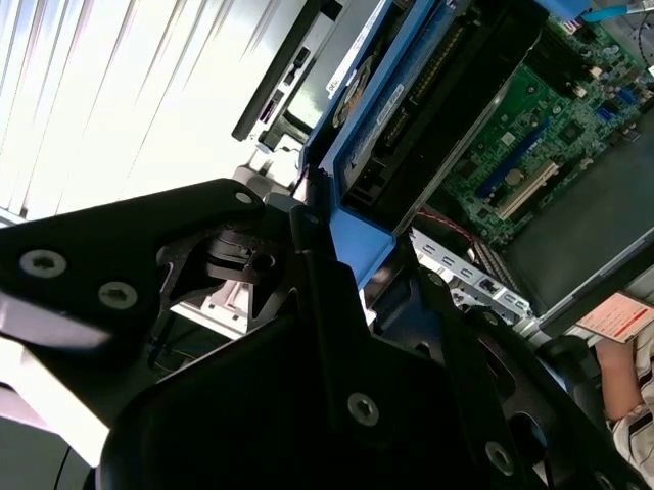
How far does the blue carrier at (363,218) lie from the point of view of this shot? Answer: 135 millimetres
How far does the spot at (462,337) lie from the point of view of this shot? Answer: 97 millimetres
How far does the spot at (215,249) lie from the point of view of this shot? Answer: 104 millimetres
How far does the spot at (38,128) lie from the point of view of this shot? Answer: 475 millimetres
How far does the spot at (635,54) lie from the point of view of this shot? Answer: 406 millimetres
